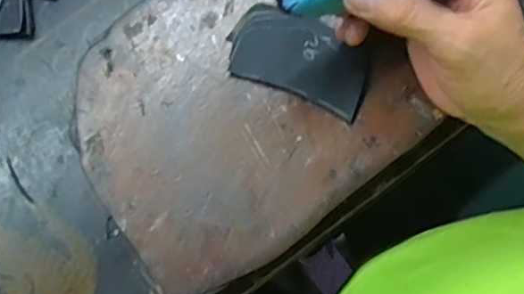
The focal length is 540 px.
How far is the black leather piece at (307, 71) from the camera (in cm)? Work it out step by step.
Endpoints: (230, 32), (365, 87)
Actual size ≈ 8.7 cm
Size in pixels = √((365 − 230)² + (87 − 32)²) = 146 px
Depth = focal length × actual size / size in pixels = 540 × 8.7 / 146 = 32.2 cm
